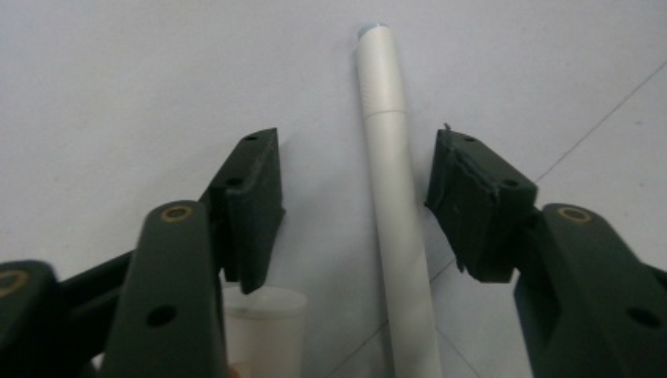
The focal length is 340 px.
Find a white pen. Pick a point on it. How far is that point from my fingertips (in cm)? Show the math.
Where the fingertips would meet: at (348, 174), depth ≈ 10.8 cm
White pen: at (389, 213), depth ≈ 10.0 cm
Forward = object depth - fingertip depth = 10.0 - 10.8 = -0.8 cm
Right of the fingertips ≈ 1.2 cm
Down from the fingertips ≈ 1.2 cm
Distance = sqrt(forward^2 + right^2 + down^2) = sqrt((-0.8)^2 + 1.2^2 + 1.2^2) = 1.9 cm
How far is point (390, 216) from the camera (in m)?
0.100
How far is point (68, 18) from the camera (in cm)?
11.0
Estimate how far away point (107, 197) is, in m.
0.104
